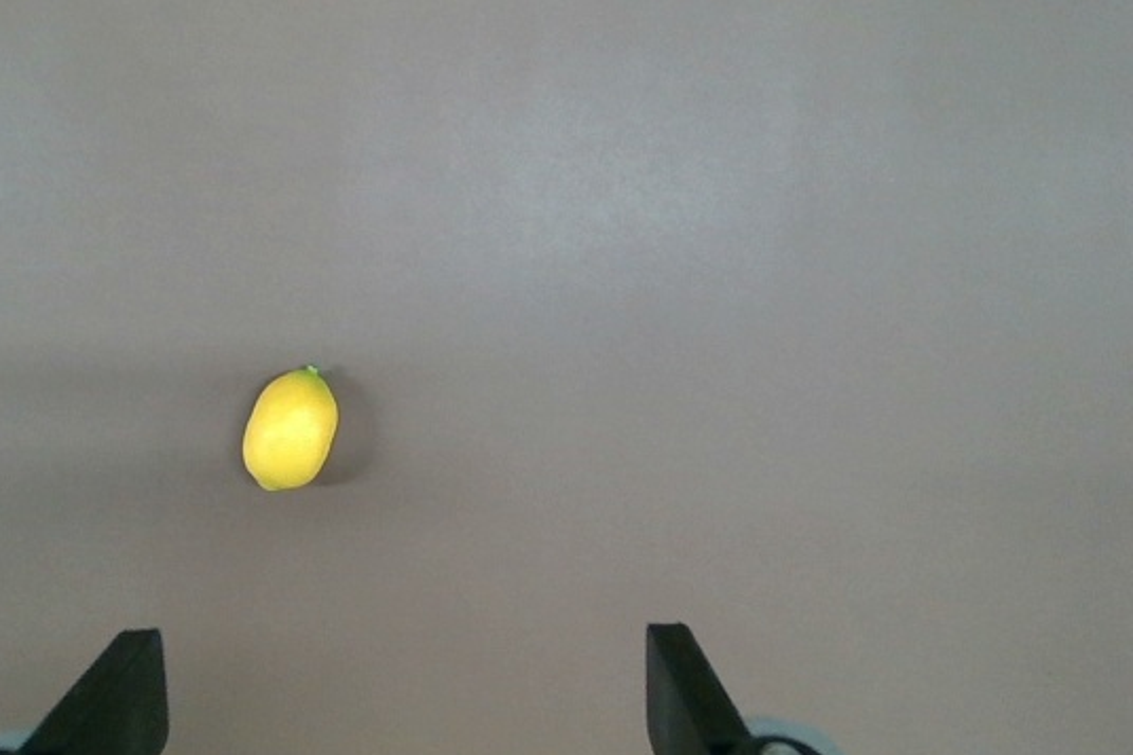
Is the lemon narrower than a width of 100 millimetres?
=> Yes.
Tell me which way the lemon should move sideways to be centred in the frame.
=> right
